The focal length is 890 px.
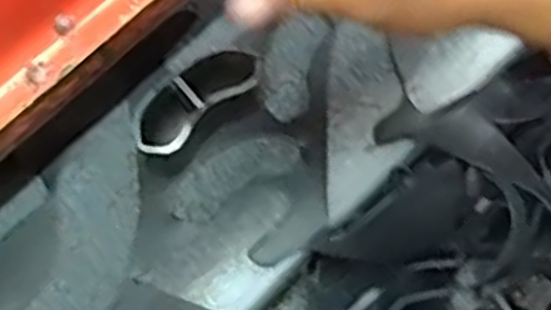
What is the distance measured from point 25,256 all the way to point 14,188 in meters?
0.039

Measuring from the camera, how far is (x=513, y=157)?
0.477 m

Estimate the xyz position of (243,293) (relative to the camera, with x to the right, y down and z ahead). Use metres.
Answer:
(-0.016, 0.070, 0.452)

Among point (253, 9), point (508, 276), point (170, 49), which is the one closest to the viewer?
point (253, 9)

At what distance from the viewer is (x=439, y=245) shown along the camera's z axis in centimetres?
47.9

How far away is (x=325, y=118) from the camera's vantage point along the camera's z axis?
49.0cm

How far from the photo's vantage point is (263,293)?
45.5 centimetres

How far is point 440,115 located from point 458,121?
0.034ft

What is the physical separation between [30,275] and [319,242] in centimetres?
15.1

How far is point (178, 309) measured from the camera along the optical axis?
44.9 cm

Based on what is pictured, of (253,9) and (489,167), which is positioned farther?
(489,167)

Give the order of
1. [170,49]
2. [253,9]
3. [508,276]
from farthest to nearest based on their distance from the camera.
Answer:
[170,49] > [508,276] > [253,9]

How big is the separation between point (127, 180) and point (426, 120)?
0.544ft

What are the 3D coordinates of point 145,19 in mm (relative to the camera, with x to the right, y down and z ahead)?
(-66, -69, 448)

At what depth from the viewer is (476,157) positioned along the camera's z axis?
18.82 inches

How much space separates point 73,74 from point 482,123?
221 millimetres

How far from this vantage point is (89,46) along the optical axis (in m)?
0.432

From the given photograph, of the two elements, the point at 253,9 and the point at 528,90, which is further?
the point at 528,90

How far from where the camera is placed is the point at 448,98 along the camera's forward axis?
49.2 cm

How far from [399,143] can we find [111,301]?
0.174 metres

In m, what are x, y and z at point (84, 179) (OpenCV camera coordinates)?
(-0.103, 0.013, 0.478)

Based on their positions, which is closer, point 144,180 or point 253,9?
point 253,9

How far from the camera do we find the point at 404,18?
353 mm
